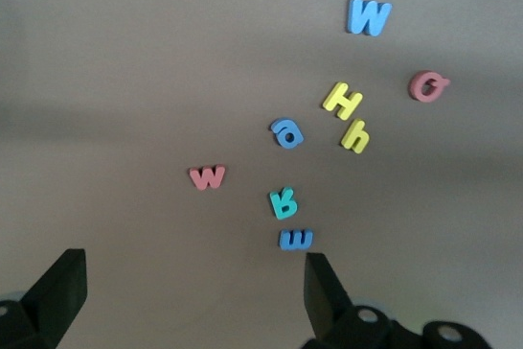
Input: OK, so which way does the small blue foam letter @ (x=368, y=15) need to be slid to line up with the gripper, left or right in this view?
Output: left
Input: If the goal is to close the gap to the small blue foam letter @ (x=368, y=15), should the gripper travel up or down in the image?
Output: up
